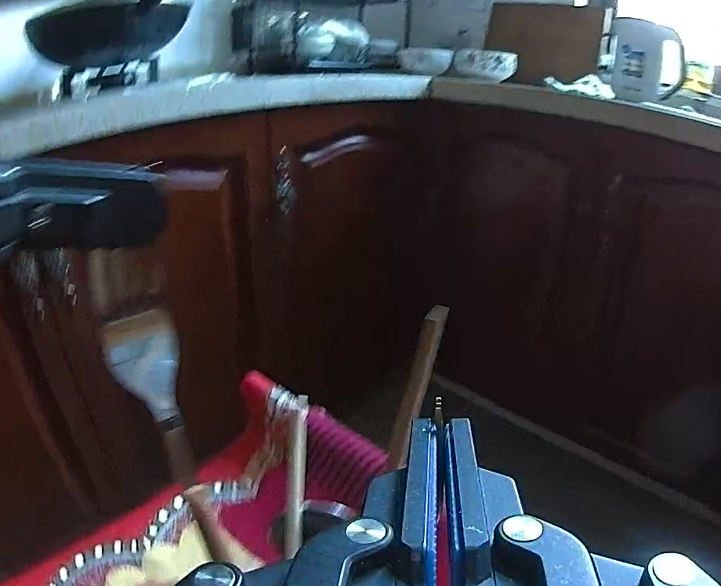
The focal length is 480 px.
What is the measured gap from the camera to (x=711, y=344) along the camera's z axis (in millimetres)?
689

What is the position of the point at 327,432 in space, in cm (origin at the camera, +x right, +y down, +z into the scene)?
(-2.7, 10.5, 35.6)

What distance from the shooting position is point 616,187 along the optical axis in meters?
0.748

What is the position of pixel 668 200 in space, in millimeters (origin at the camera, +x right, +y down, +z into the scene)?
(510, -163, 682)

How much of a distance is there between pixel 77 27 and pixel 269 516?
77.2cm

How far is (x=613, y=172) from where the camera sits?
74.3 centimetres

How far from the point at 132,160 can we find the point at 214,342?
34.9cm

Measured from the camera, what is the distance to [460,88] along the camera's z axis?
911 mm

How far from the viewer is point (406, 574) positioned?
7.1 cm

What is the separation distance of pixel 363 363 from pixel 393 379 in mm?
142

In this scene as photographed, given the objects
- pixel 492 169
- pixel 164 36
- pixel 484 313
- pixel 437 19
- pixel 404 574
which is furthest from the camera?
pixel 437 19

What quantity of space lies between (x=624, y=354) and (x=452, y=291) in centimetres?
41.9

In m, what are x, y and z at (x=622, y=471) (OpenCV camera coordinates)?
(0.575, 0.399, 0.911)

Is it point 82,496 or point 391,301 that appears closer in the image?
point 82,496

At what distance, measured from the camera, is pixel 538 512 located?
34.25 inches

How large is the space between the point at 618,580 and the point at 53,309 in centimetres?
71.5

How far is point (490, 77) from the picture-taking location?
3.592ft

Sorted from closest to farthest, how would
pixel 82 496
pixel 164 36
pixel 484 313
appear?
pixel 82 496
pixel 164 36
pixel 484 313

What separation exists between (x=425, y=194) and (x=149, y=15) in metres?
0.702

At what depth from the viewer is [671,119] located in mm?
624

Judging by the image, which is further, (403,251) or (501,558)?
(403,251)

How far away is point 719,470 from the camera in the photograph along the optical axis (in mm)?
722
